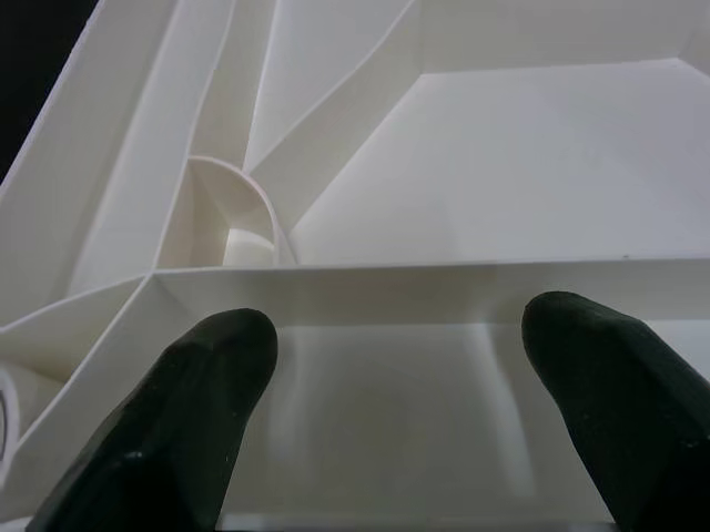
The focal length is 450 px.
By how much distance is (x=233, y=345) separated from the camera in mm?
82

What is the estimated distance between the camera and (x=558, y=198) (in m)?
0.15

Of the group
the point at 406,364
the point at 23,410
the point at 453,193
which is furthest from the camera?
the point at 453,193

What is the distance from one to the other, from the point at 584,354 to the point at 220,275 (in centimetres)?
7.7

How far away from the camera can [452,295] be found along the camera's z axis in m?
0.12

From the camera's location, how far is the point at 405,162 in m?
0.17

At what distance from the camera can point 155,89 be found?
0.634 feet

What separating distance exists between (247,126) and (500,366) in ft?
0.42

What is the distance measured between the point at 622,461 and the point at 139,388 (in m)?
0.07

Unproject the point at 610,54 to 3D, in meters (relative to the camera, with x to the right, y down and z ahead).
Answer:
(0.102, -0.086, 0.183)

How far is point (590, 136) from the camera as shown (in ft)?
0.54

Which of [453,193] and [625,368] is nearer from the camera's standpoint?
[625,368]

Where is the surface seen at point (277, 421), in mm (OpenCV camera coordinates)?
(-20, 39, 113)

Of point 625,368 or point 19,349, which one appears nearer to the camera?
point 625,368

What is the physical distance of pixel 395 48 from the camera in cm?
18.4

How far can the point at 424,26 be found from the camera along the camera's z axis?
0.606 feet

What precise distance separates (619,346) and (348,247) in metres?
0.09

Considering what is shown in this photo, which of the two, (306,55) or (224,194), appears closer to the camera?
(224,194)

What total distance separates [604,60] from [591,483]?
0.17 meters

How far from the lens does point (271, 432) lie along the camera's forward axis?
11.2cm

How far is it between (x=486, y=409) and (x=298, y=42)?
17.3cm

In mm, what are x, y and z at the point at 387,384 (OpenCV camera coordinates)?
(7, 30, 117)

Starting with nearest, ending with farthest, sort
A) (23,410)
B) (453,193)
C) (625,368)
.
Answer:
(625,368)
(23,410)
(453,193)
